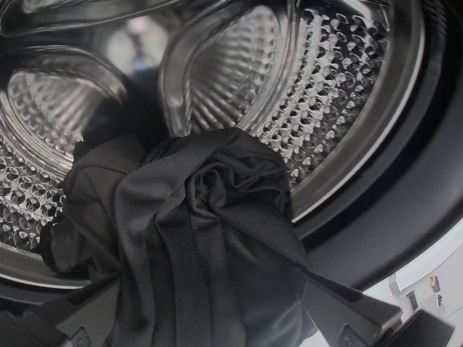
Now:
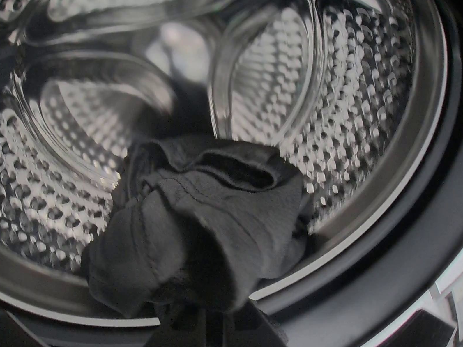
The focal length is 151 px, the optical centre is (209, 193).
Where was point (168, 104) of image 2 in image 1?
[120, 96]
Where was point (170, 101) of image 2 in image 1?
[121, 94]
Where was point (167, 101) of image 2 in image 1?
[119, 93]
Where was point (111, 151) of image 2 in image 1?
[72, 135]
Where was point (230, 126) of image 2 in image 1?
[183, 118]
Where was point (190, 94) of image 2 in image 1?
[143, 85]
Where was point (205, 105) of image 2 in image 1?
[158, 97]
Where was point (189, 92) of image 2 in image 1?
[142, 84]
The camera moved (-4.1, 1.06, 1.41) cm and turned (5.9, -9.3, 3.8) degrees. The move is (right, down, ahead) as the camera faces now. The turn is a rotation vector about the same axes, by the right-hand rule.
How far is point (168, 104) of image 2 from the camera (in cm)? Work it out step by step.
Match in image 1: (120, 96)
Lens distortion: too large to triangulate
Estimated depth ≈ 17.9 cm
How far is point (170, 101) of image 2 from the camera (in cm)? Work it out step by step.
Match in image 1: (121, 94)
Lens distortion: too large to triangulate
Estimated depth ≈ 17.6 cm
